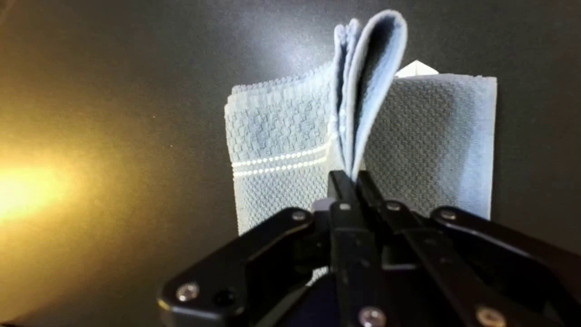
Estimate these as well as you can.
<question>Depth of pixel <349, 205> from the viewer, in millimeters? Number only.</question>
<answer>129</answer>
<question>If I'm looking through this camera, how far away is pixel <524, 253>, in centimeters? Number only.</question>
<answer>10.0</answer>
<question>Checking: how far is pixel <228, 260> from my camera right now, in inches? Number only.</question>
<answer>3.8</answer>
